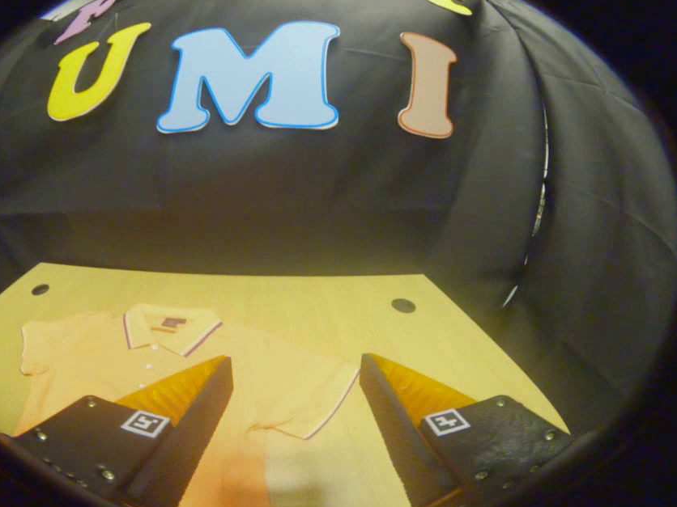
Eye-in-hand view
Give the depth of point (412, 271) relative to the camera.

roughly 0.678 m

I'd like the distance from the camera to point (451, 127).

roughly 0.489 m

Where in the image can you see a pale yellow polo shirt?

(255, 383)

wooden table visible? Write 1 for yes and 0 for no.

1

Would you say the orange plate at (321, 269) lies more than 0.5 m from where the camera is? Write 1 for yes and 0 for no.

can't see any orange plate

